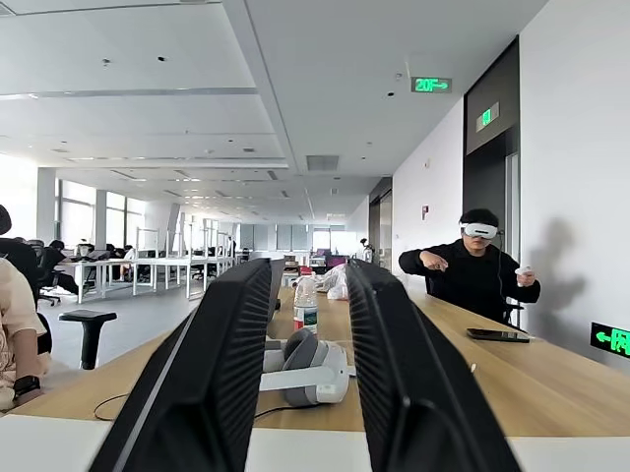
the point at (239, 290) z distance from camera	7.2 centimeters
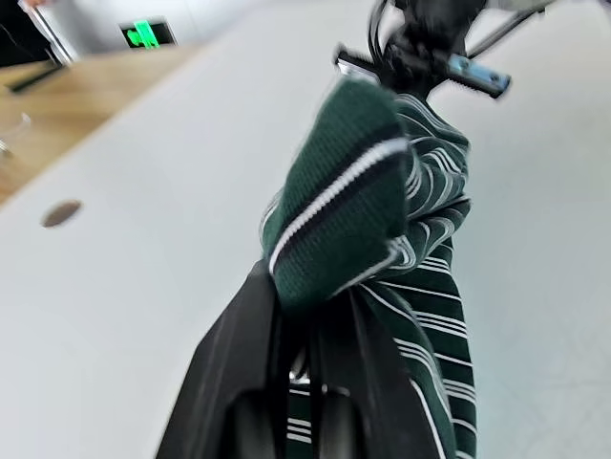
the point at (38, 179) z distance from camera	39.4 centimeters
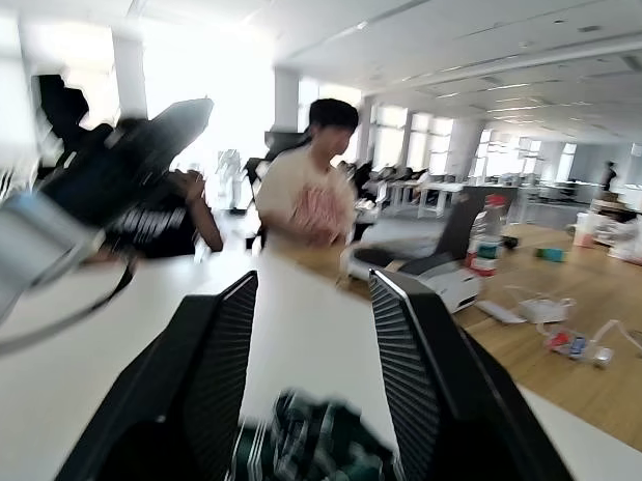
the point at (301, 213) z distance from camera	102.2 centimeters
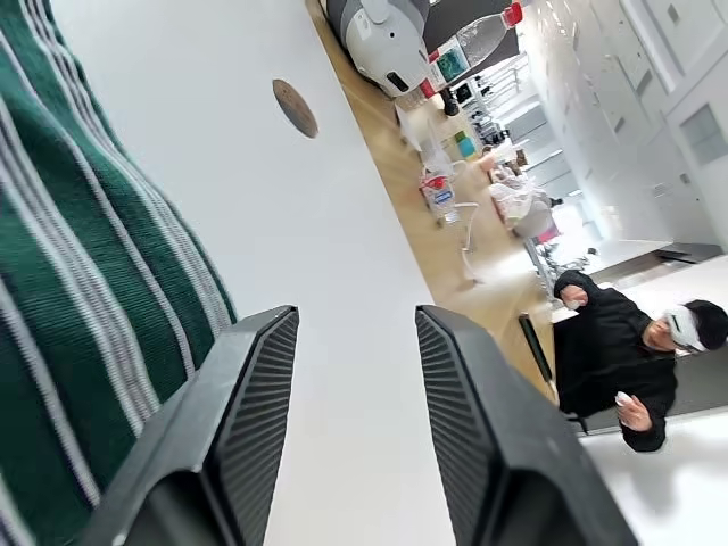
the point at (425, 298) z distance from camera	35.8 centimeters
